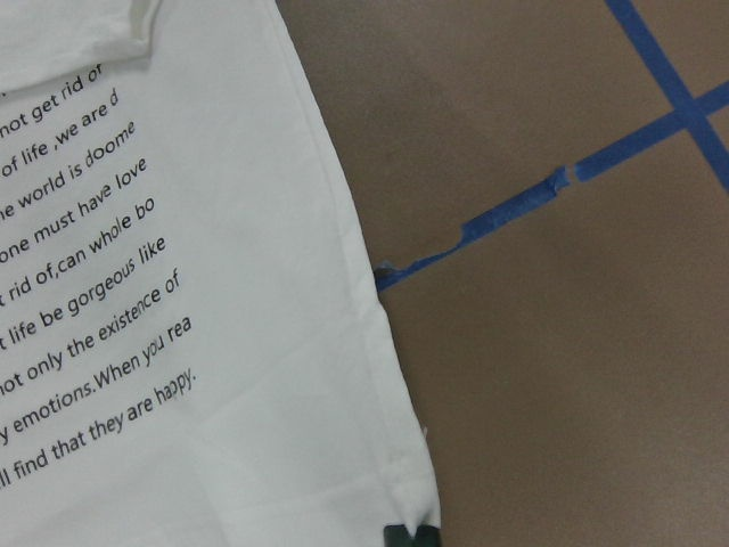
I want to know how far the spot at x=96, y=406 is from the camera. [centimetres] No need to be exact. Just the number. 27
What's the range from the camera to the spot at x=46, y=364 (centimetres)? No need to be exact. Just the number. 27
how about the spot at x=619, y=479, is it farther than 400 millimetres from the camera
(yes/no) No
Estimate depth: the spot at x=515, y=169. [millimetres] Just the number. 259
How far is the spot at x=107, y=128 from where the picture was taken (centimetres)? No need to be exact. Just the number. 28
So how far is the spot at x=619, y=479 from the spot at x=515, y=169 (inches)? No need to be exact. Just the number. 6
